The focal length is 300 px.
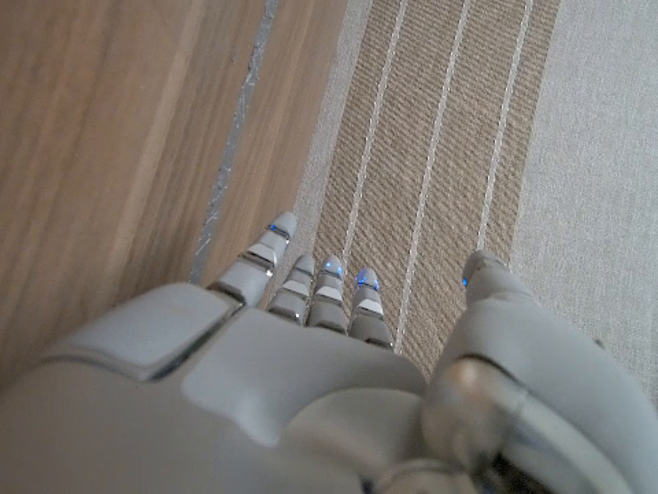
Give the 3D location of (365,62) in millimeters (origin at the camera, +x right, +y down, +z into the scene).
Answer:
(64, -290, 520)

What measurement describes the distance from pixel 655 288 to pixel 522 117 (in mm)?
341

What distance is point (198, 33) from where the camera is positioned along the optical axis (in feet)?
0.49

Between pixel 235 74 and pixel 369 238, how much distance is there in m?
0.33

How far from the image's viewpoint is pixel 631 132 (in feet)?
1.61

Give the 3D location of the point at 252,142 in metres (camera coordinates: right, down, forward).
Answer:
(-0.061, -0.080, 0.257)

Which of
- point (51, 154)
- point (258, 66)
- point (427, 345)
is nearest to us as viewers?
point (51, 154)

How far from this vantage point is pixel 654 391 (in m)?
0.44

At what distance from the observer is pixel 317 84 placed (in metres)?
0.45

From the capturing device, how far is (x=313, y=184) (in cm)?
49.8

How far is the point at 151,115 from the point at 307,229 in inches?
14.15

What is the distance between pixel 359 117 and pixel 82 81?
45.4cm

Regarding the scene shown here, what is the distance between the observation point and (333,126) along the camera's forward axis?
508 mm

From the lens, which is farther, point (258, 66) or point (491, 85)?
point (491, 85)

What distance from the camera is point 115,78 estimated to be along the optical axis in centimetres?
11.3

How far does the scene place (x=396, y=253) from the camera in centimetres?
48.1

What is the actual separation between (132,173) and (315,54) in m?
0.34

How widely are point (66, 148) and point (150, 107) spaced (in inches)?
1.58

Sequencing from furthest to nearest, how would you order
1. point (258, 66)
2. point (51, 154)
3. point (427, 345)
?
point (427, 345) → point (258, 66) → point (51, 154)

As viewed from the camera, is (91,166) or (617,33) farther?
(617,33)

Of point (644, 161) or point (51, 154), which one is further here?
point (644, 161)

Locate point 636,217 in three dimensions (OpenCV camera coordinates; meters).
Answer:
(0.519, -0.046, 0.475)

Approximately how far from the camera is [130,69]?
11.8 cm
